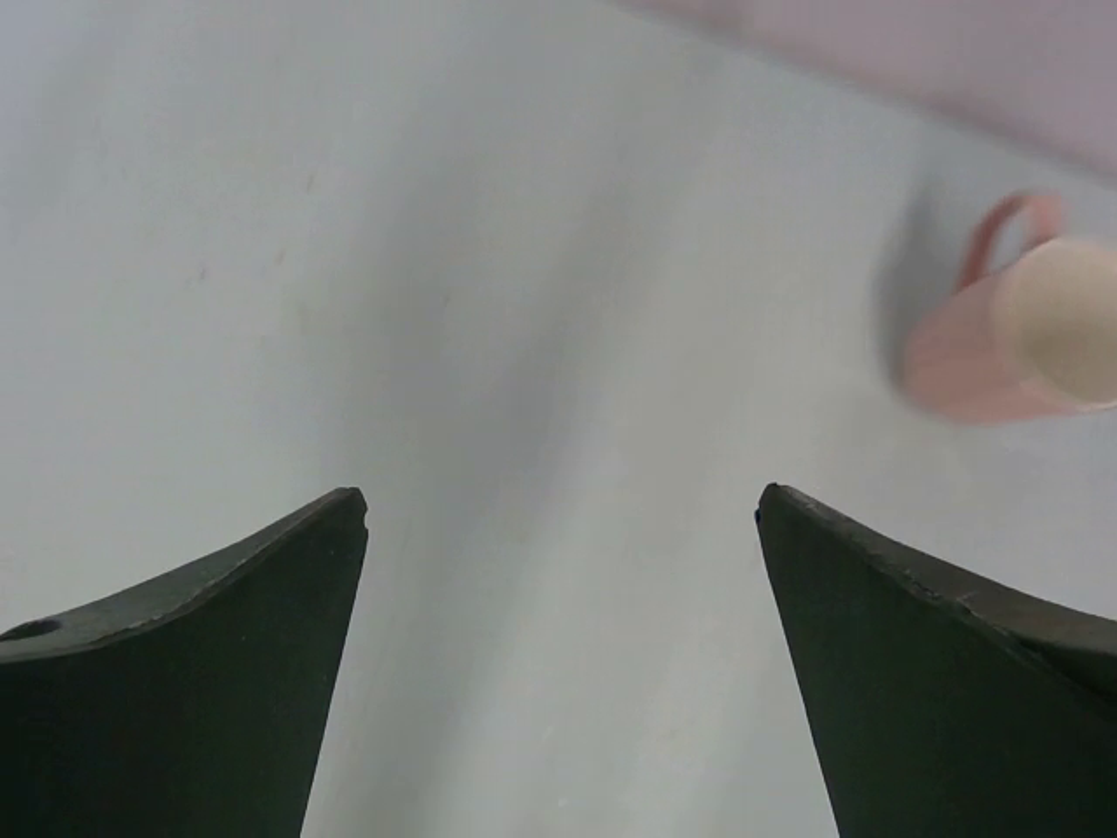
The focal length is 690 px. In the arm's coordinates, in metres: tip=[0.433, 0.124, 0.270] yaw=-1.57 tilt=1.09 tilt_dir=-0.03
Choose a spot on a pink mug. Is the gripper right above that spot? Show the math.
Pink mug: at (1041, 304)
Where the gripper would land: (542, 540)
Gap right in the picture ≈ 0.251 m
Gap up in the picture ≈ 0.114 m
Picture right, in the arm's axes = (cos(yaw), sin(yaw)) = (cos(-1.57), sin(-1.57)) = (0.001, -1.000)
Picture up, in the arm's axes = (-sin(yaw), cos(yaw)) = (1.000, 0.001)
Move = gap right × picture right + gap up × picture up = 0.251 × (0.001, -1.000) + 0.114 × (1.000, 0.001) = (0.114, -0.251) m
Target = tip + move = (0.433, 0.124) + (0.114, -0.251) = (0.547, -0.127) m
Length of the move = √(0.114² + (-0.251)²) = 0.276 m
Lined up (within 0.02 m)? 0.276 ≥ 0.02, so no
